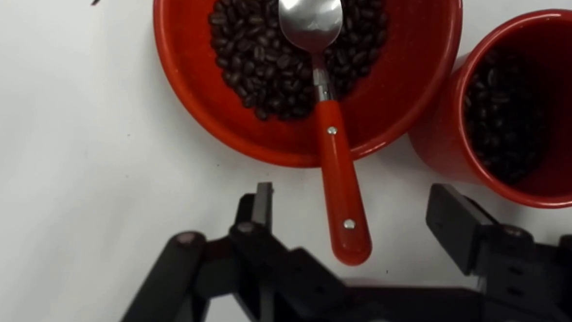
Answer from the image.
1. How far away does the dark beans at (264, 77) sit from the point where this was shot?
Approximately 22.6 centimeters
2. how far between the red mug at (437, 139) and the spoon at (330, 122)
Approximately 5.9 centimeters
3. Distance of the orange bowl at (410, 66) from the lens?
Approximately 21.0 centimeters
